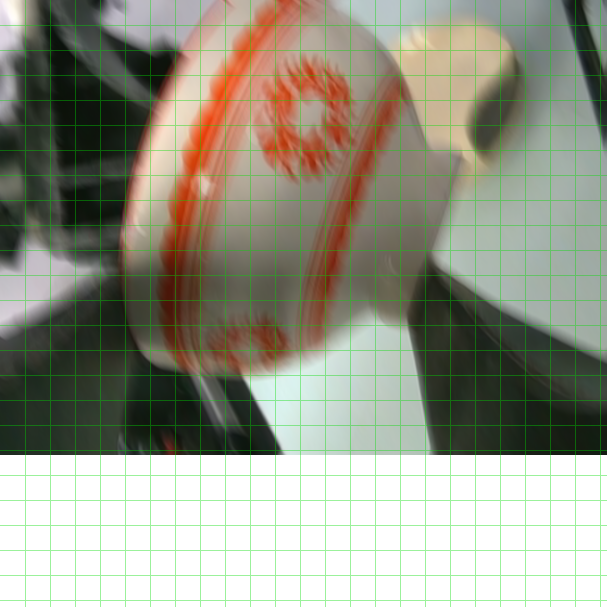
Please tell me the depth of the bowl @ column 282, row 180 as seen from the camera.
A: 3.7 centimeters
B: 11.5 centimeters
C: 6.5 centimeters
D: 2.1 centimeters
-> B: 11.5 centimeters
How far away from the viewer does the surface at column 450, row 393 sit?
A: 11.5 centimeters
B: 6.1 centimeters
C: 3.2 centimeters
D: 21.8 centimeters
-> A: 11.5 centimeters
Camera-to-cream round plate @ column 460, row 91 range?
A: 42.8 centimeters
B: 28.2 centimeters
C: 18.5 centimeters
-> A: 42.8 centimeters
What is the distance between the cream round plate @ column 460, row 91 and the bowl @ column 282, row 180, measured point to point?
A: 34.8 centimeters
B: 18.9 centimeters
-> A: 34.8 centimeters
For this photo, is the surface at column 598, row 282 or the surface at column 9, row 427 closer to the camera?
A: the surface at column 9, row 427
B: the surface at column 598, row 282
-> A: the surface at column 9, row 427
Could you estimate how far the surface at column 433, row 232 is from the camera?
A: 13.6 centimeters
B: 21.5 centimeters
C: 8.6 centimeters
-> A: 13.6 centimeters
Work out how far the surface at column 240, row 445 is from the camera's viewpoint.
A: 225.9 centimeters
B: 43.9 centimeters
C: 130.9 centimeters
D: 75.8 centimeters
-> B: 43.9 centimeters
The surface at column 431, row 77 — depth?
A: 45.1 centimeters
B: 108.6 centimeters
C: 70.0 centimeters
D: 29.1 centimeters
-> A: 45.1 centimeters
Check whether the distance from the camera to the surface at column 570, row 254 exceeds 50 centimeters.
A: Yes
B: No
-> B: No
